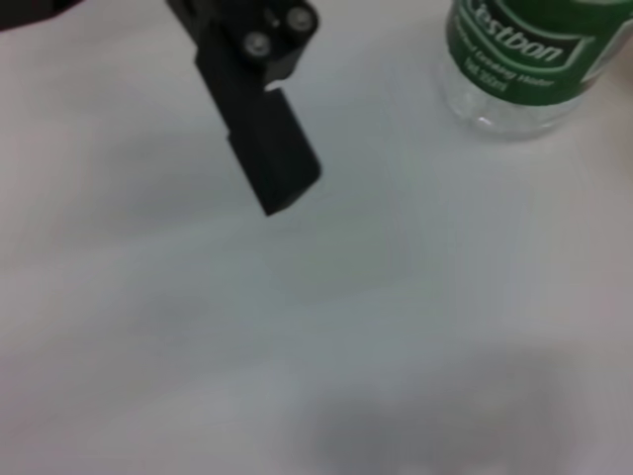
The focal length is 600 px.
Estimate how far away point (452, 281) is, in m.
0.22
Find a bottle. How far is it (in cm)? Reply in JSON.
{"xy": [534, 54], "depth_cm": 18.7}
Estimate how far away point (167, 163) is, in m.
0.23
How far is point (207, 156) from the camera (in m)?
0.23
